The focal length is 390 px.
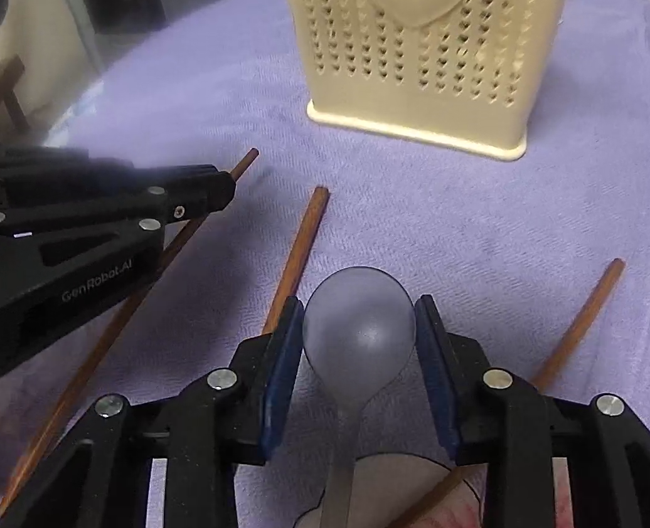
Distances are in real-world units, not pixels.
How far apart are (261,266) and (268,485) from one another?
3.74 inches

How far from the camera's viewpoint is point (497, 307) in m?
0.149

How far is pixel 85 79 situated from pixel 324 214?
113.5cm

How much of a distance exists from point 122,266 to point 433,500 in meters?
0.126

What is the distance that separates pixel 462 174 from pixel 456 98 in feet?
0.132

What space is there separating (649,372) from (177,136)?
0.973ft

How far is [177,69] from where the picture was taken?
0.938 feet

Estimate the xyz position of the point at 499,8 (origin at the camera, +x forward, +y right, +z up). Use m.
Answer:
(0.121, 0.071, 0.104)

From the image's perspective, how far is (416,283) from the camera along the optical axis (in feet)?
0.529

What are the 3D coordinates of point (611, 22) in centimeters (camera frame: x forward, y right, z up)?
(26.3, 30.3, 24.7)

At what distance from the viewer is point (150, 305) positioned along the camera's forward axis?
17.1cm

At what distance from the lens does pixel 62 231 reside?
0.306ft

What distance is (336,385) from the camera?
11.4 cm

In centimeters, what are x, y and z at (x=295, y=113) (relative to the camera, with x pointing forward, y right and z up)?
(23.0, -2.0, 9.4)

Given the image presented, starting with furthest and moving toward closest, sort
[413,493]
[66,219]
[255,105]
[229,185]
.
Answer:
[255,105] → [229,185] → [413,493] → [66,219]

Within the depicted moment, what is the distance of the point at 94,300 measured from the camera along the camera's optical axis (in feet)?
0.292

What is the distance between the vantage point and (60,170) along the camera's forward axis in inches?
4.98

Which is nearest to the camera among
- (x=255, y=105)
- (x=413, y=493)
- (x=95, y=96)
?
(x=413, y=493)

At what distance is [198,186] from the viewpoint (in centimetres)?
15.2

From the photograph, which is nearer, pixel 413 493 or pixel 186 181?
pixel 413 493

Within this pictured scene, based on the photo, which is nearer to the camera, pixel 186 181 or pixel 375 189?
pixel 186 181

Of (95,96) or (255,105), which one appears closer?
(255,105)

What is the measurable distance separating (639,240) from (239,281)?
20.2cm
